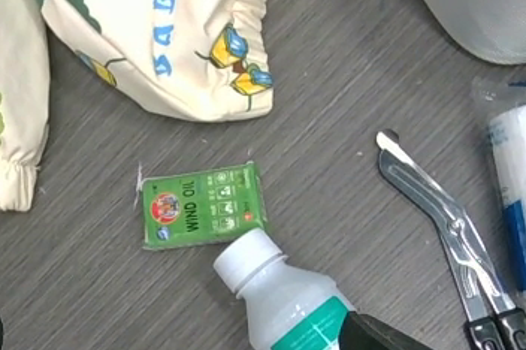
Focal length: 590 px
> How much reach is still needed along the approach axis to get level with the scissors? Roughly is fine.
The forward offset of the scissors from the gripper's fingertips along the gripper's pointing direction is 49 mm.
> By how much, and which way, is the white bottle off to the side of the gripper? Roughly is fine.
The left/right gap between the gripper fingers and the white bottle measures 52 mm to the right.
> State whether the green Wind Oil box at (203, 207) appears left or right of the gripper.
Relative to the gripper, the green Wind Oil box is on the right.
